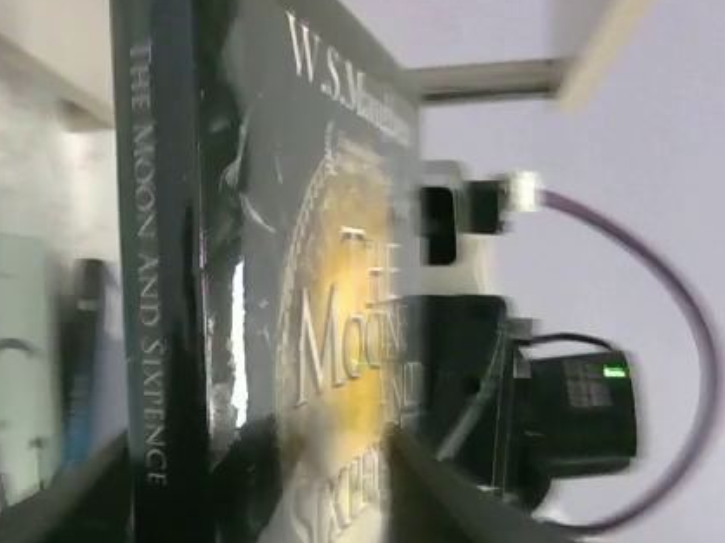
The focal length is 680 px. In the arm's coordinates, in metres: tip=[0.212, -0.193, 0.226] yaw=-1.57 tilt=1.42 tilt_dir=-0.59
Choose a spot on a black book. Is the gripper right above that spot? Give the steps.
Black book: at (267, 117)
Spot straight below the gripper: (257, 438)
Error right in the picture ~ -0.024 m
Error up in the picture ~ 0.062 m
Picture right, in the arm's axes = (cos(yaw), sin(yaw)) = (cos(-1.57), sin(-1.57)) = (0.001, -1.000)
Picture up, in the arm's axes = (-sin(yaw), cos(yaw)) = (1.000, 0.001)
Move = error right * picture right + error up * picture up = -0.024 * (0.001, -1.000) + 0.062 * (1.000, 0.001) = (0.062, 0.024) m
Goal = tip + move = (0.212, -0.193) + (0.062, 0.024) = (0.274, -0.169) m
Length of the move = sqrt(0.062**2 + 0.024**2) = 0.066 m
Lined up (within 0.02 m)? 0.066 >= 0.02, so no
